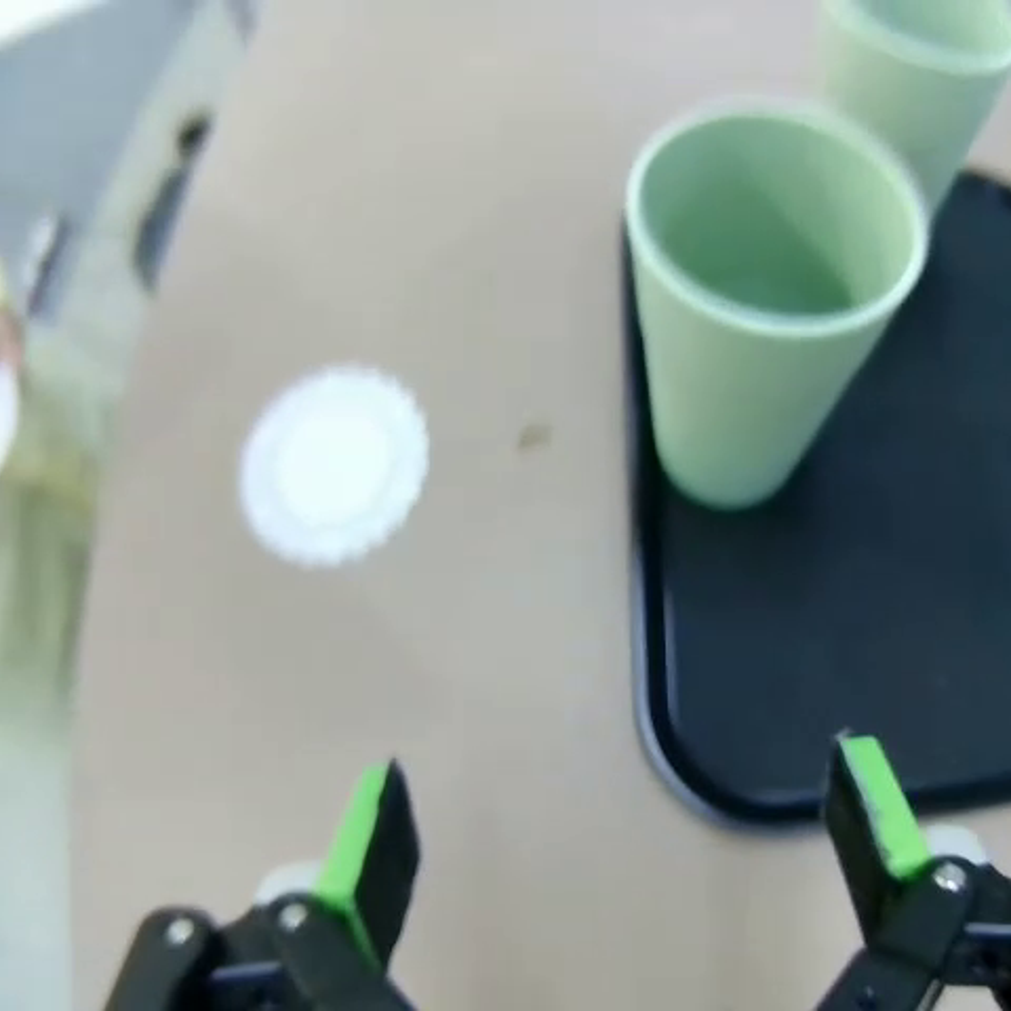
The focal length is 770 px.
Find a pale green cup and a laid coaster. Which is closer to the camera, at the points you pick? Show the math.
Pale green cup: at (778, 226), depth ≈ 25.1 cm
Laid coaster: at (338, 451), depth ≈ 36.8 cm
Compare the depths: 25.1 < 36.8
Answer: pale green cup
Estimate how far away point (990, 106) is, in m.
0.241
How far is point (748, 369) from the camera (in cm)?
20.9
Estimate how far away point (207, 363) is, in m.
0.396
